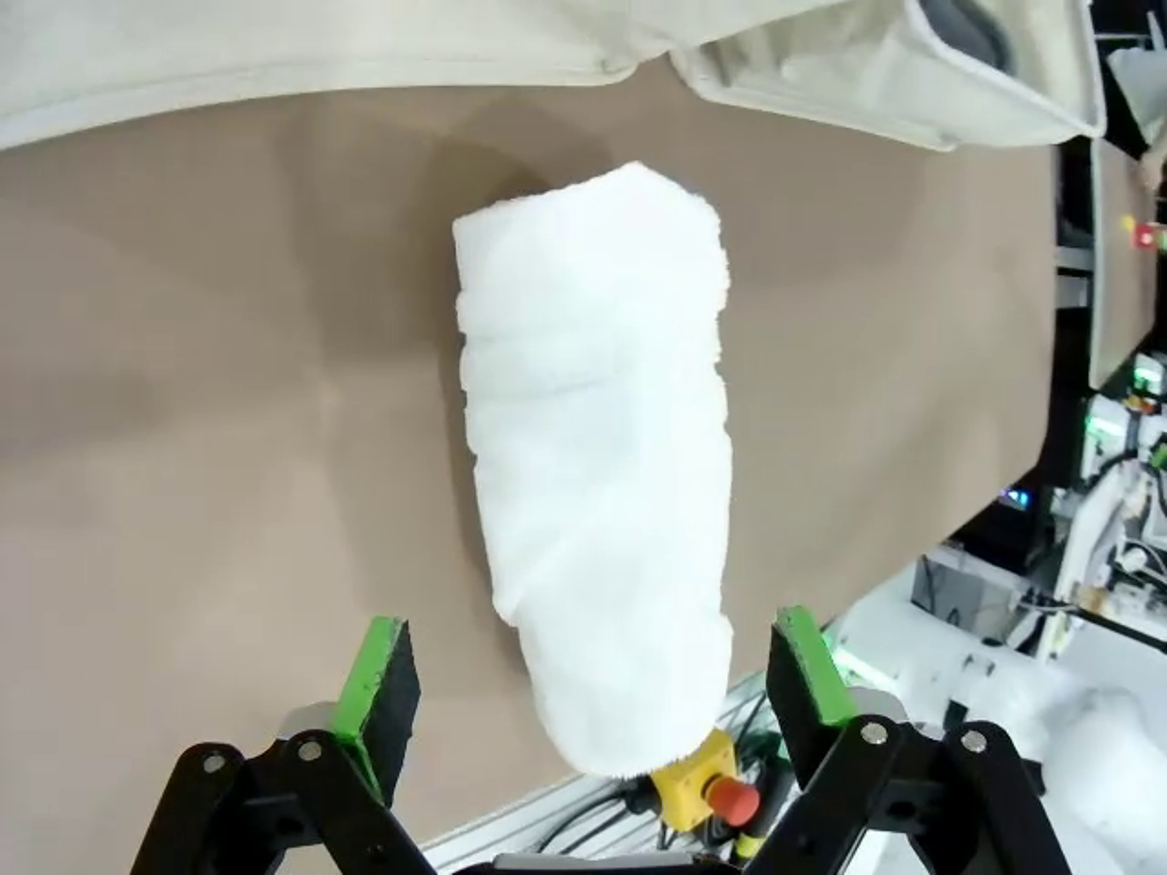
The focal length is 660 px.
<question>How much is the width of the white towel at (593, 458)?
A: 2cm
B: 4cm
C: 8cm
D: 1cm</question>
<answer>C</answer>
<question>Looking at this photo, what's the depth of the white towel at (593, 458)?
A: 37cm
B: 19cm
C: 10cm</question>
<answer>B</answer>
